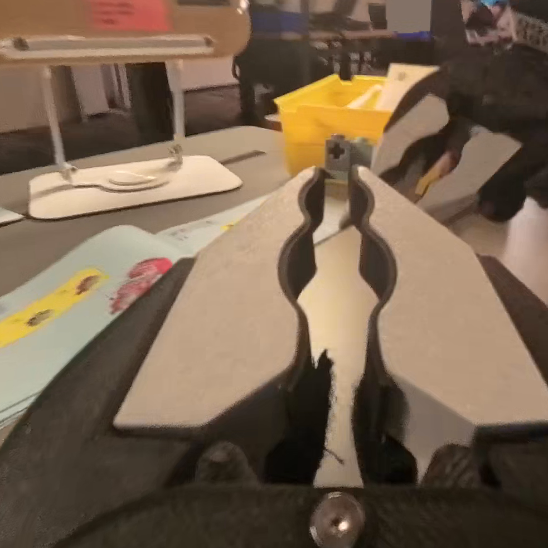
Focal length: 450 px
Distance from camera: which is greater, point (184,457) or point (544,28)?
point (544,28)
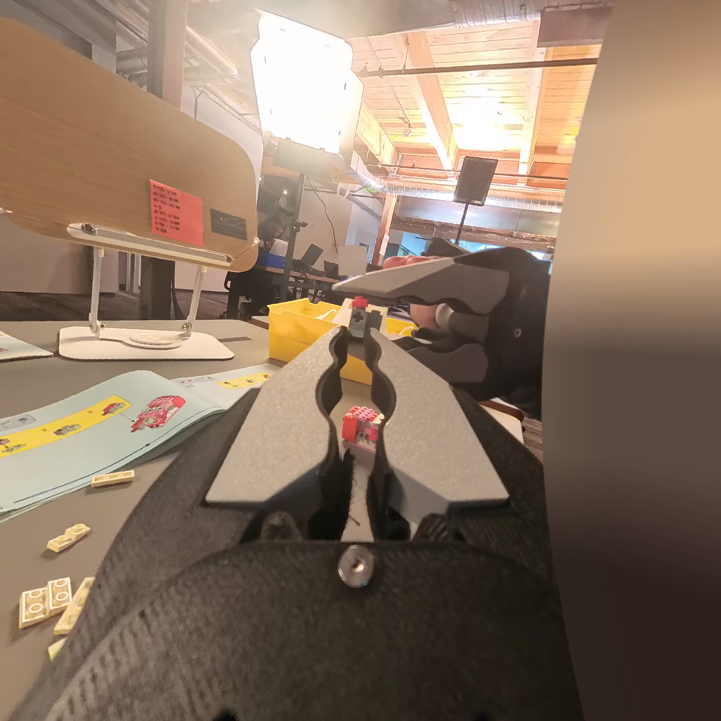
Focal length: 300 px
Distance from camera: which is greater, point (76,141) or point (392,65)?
point (392,65)
